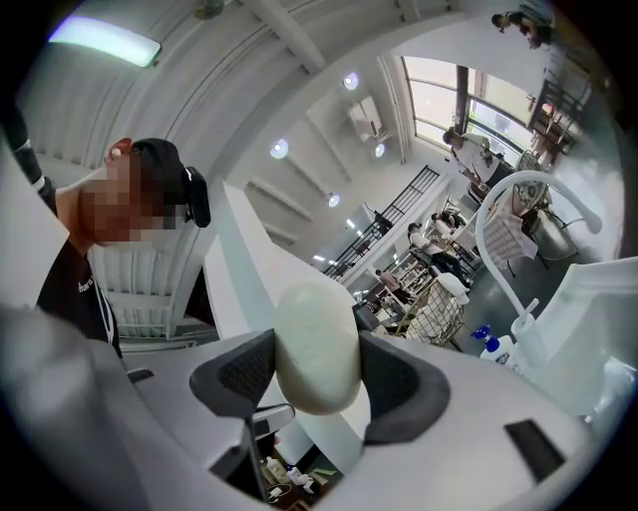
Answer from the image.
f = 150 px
Who's closer to the camera, the point at (268, 177) or the soap at (317, 343)? the soap at (317, 343)
